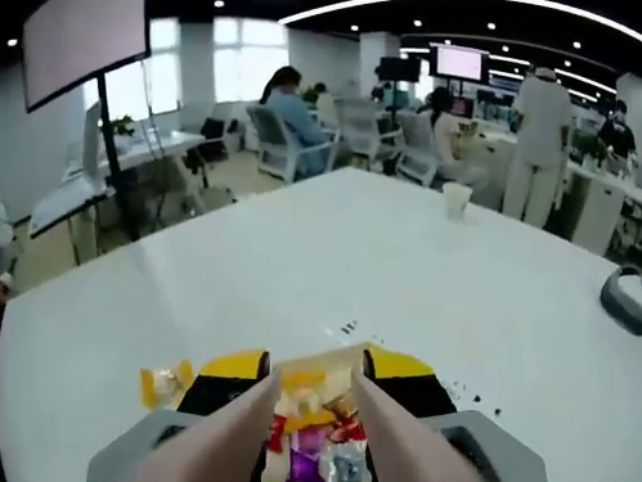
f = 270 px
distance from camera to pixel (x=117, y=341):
0.300 m.
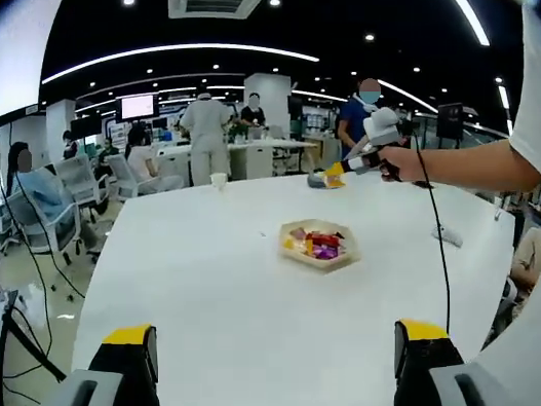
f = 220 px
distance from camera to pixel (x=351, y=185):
1.130 m.
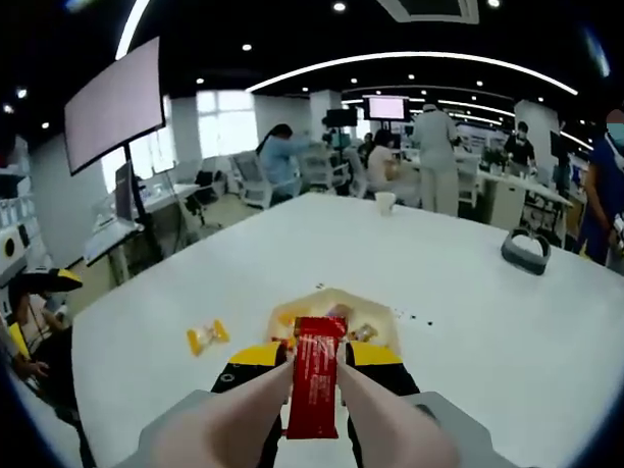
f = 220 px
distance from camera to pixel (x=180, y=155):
3.896 m.
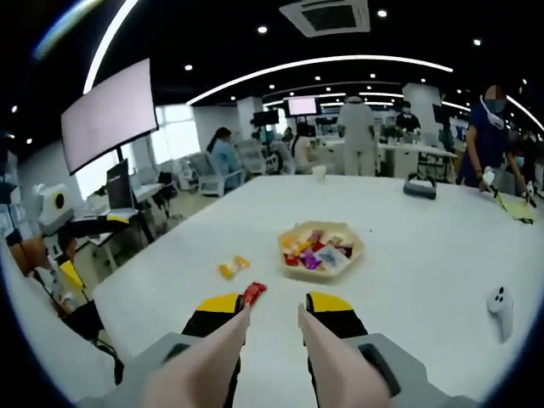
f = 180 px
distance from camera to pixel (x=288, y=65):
3.005 m.
